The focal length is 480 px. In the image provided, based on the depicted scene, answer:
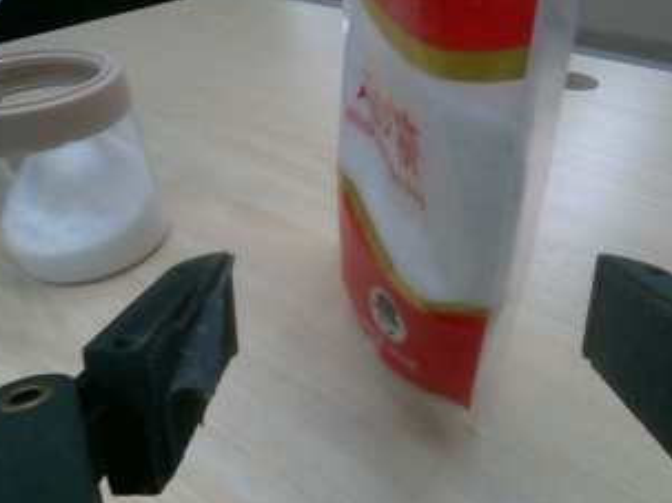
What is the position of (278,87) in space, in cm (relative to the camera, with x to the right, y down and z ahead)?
(-5.2, -14.9, 43.8)

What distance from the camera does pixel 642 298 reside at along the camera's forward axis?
78 mm

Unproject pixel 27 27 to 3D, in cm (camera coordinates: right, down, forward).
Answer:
(-41.7, -30.4, 67.1)

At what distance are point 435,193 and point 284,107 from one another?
30.4 centimetres

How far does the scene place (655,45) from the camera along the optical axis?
103.5cm

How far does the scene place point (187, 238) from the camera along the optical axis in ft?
0.910

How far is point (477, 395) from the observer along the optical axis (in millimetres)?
194

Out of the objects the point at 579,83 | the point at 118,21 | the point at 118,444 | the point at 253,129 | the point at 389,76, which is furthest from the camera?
the point at 118,21

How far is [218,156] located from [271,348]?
181 mm

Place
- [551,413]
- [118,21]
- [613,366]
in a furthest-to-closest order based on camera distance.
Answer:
[118,21]
[551,413]
[613,366]

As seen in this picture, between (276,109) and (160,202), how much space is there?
0.166m

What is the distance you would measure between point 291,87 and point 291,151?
119 mm

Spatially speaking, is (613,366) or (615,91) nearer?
(613,366)

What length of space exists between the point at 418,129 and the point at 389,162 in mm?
27

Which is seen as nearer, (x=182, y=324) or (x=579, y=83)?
(x=182, y=324)

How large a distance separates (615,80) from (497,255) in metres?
0.402

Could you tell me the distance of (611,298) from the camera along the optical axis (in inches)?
3.42

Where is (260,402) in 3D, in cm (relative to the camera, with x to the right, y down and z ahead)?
(-3.0, 6.0, 19.6)

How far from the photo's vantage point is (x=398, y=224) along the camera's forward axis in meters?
0.153

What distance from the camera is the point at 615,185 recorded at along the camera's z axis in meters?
0.302

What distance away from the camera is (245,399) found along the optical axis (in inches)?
7.74

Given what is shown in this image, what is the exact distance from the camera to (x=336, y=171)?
0.324m

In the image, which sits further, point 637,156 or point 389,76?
point 637,156
